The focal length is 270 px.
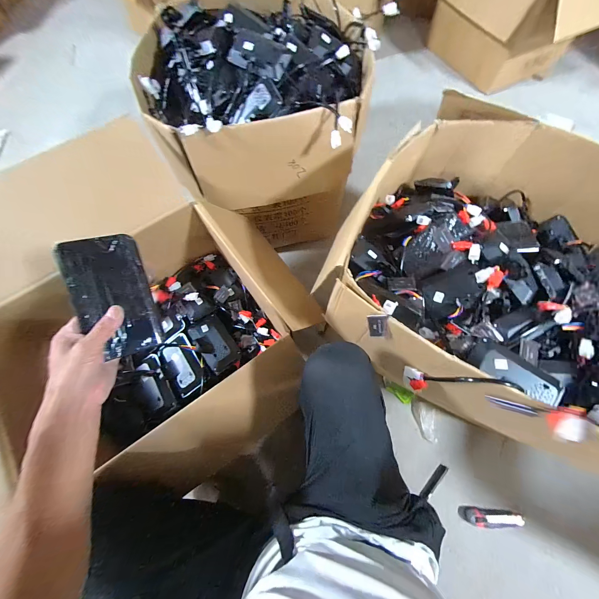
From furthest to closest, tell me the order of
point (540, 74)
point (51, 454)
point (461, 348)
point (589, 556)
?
point (540, 74) → point (589, 556) → point (461, 348) → point (51, 454)

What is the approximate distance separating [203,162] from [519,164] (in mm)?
781

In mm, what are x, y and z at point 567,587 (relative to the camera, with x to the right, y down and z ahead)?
(696, 747, 695)

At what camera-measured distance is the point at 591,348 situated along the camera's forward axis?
0.524 meters

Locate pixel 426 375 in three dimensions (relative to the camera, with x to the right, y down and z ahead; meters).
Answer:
(0.223, 0.134, 0.472)

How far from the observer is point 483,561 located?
736mm

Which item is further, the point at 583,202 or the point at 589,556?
the point at 589,556

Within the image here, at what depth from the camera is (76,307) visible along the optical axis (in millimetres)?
357

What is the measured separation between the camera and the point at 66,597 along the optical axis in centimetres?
31.6

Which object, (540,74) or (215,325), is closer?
(215,325)

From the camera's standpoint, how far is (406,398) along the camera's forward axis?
2.778ft

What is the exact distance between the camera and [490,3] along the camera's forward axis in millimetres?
1188

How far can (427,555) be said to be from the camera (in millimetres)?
446

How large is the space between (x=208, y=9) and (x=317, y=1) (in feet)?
1.186

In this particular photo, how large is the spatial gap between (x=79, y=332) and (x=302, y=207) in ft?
2.358

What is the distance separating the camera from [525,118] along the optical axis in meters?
0.600

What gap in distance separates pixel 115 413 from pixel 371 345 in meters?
0.670

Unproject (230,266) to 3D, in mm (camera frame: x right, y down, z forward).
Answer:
(-209, -101, 814)

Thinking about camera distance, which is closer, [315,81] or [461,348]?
[461,348]

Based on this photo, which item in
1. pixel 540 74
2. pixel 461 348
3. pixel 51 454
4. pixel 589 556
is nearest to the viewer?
pixel 51 454

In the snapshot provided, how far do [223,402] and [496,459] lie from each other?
81.1 centimetres

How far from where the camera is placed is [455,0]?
129.5cm

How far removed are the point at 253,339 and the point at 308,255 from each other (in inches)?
15.80
